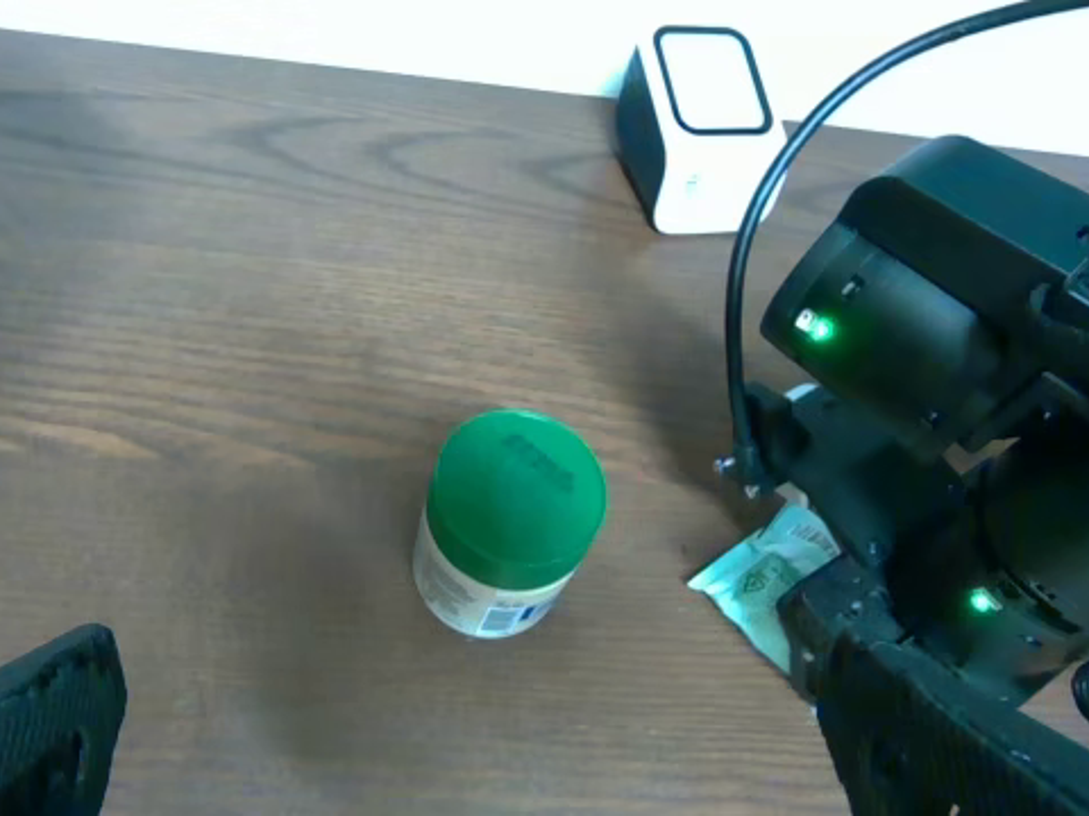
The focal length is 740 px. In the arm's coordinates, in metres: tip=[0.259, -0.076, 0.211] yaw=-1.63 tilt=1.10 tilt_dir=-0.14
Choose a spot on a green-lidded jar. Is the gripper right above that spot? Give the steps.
Green-lidded jar: at (513, 517)
Where the gripper would land: below the image
Offset right in the image ≈ 0.039 m
Offset up in the image ≈ 0.095 m
Image right, in the arm's axes = (cos(yaw), sin(yaw)) = (cos(-1.63), sin(-1.63)) = (-0.059, -0.998)
Image up, in the arm's axes = (-sin(yaw), cos(yaw)) = (0.998, -0.059)
Move = offset right × image right + offset up × image up = 0.039 × (-0.059, -0.998) + 0.095 × (0.998, -0.059) = (0.093, -0.045) m
Goal = tip + move = (0.259, -0.076) + (0.093, -0.045) = (0.352, -0.121) m
Length of the move = √(0.093² + (-0.045)²) = 0.103 m
Lined up (within 0.02 m)? 0.103 ≥ 0.02, so no
